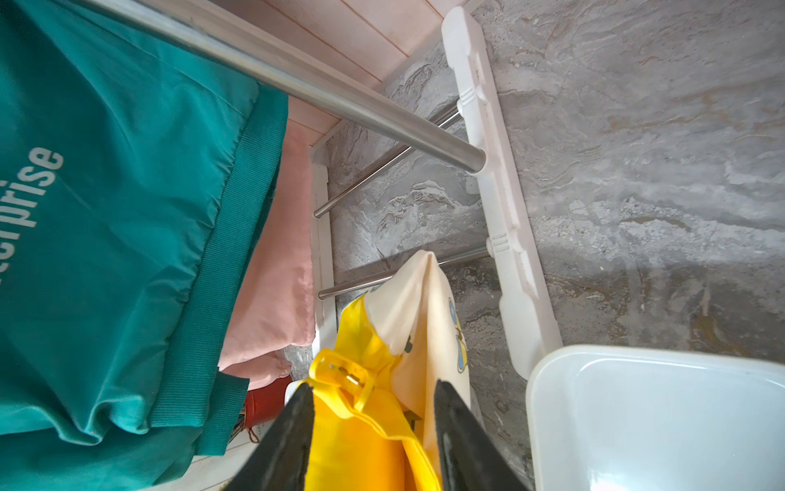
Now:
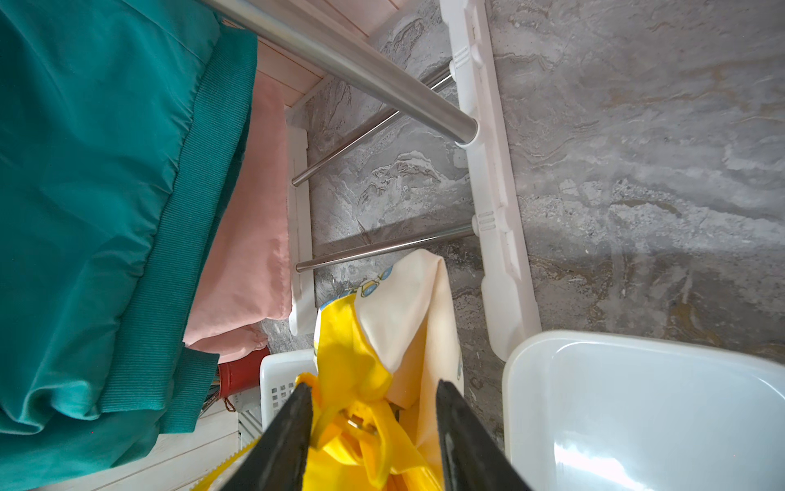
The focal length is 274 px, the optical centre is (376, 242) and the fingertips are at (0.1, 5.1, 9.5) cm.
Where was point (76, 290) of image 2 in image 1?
[134, 314]
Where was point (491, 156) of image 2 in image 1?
[501, 182]
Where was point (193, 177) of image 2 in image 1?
[232, 213]
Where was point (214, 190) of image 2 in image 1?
[249, 224]
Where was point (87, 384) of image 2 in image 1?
[141, 399]
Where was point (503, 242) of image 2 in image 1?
[517, 262]
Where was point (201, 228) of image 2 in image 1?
[238, 258]
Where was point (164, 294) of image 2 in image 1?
[206, 318]
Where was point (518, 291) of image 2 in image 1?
[535, 309]
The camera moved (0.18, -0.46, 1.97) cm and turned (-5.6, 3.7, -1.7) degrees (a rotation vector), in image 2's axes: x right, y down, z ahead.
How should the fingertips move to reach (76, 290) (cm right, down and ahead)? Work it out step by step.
Match in image 1: (134, 314)
Lens distortion: small
Without the rotation = (134, 314) rotated by (5.6, -3.7, 1.7) degrees = (104, 282)
Shift in x = 104 − 76 = 28 px
Pixels from centre = 104 − 376 = -272 px
Depth = (focal length × move right − pixels from centre × move ahead) ÷ shift = (274 × 0.18 − (-272) × 1.97) ÷ 28 = (49.32 − (-535.84)) ÷ 28 = 585.16 ÷ 28 = 20.9 cm
Right of the camera ≈ -22.9 cm
Down from the camera ≈ 3.5 cm
From the fingertips = (right, down, depth) − fingertips = (-22.9, 3.5, 20.9) − (0.1, 5.1, 9.5) = (-23.0, -1.6, 11.4) cm
Between the fingers? no
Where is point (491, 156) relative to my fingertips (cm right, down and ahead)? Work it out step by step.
Match in image 1: (501, 182)
Lens distortion: small
Without the rotation = (501, 182) rotated by (5.6, -3.7, 1.7) degrees = (485, 159)
Shift in x = 485 − 491 = -6 px, too small to triangulate
Estimated depth ≈ 25.7 cm
Right of the camera ≈ 10.8 cm
Down from the camera ≈ -7.5 cm
From the fingertips = (right, down, depth) − fingertips = (10.8, -7.5, 25.7) − (0.1, 5.1, 9.5) = (10.7, -12.6, 16.2) cm
Between the fingers? no
